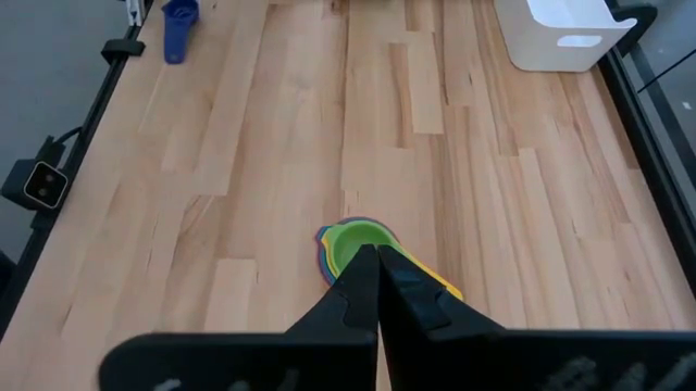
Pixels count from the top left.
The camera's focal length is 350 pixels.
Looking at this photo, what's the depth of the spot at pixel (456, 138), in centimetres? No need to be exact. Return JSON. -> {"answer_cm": 47}
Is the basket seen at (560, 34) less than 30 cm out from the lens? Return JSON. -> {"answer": false}
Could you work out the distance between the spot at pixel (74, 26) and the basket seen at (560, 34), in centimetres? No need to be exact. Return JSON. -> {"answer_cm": 73}
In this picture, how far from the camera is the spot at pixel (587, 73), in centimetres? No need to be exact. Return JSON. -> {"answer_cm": 53}
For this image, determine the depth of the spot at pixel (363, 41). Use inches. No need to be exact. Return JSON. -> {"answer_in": 22}
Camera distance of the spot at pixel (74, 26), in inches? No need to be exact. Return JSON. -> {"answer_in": 22}
